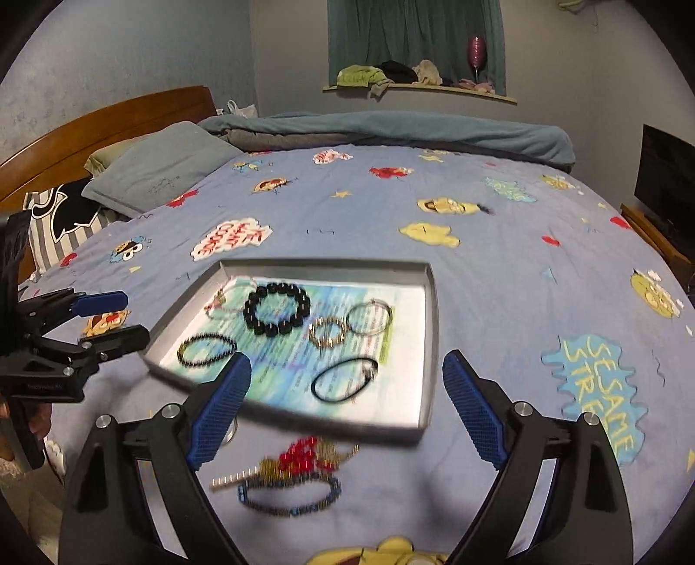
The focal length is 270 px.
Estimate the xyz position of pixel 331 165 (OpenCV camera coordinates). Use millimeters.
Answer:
(-42, -387, 807)

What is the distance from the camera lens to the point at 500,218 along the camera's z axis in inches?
17.45

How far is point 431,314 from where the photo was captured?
0.239 meters

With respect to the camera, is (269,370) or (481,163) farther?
(481,163)

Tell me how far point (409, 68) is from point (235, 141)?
169.7 centimetres

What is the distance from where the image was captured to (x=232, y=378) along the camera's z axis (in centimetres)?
9.3

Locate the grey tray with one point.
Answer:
(428, 343)

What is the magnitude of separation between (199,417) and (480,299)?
0.962 feet

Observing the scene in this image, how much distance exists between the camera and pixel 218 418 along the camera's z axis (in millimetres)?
77

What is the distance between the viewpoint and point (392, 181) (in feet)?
2.101

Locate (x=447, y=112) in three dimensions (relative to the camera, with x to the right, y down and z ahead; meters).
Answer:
(0.837, -1.399, 1.729)

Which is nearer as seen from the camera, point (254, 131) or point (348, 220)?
point (348, 220)

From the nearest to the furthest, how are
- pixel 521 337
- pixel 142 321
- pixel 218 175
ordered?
pixel 521 337
pixel 142 321
pixel 218 175

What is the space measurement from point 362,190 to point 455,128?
0.661 metres

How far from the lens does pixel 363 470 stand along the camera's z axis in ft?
0.511

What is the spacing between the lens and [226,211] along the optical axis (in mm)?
598

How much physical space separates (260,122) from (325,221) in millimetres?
1017

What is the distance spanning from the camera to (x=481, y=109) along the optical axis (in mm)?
1607
